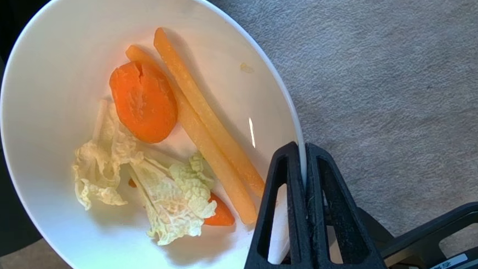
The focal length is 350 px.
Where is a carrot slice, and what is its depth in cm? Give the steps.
Location: (142, 92)
Opposite edges: (131, 61), (157, 141)
Span in the image = sqrt((157 - 131)^2 + (141 - 61)^2) = 84 px
Actual span ≈ 3.5 cm
Distance from the camera = focal length * actual span / span in the image = 350 * 3.5 / 84 = 14.6 cm
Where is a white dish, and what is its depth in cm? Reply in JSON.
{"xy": [49, 96], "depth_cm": 14.4}
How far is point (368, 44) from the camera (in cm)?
69.8
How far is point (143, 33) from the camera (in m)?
0.145
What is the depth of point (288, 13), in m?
0.708
